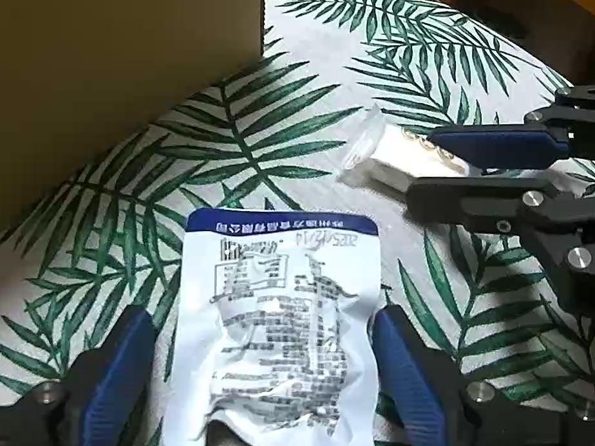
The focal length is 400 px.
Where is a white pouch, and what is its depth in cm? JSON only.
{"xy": [277, 335], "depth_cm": 10.5}
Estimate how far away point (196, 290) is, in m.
0.121
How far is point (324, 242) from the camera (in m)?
0.127
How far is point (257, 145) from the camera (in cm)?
16.5
